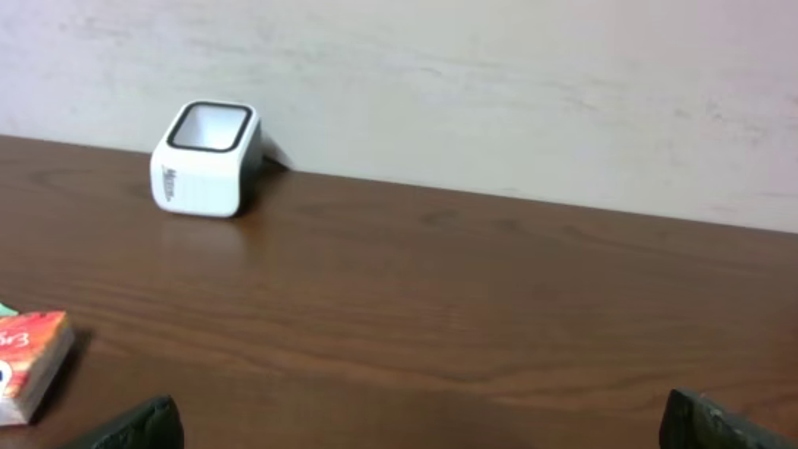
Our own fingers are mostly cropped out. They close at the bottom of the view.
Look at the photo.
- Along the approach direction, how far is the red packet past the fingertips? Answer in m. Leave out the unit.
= 0.150
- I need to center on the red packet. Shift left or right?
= left
